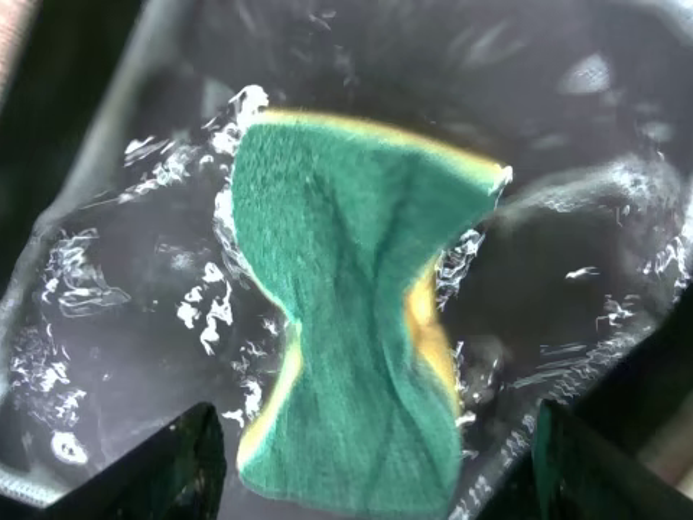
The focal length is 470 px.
depth to the sponge @ (350,289) (centimetres) = 12.0
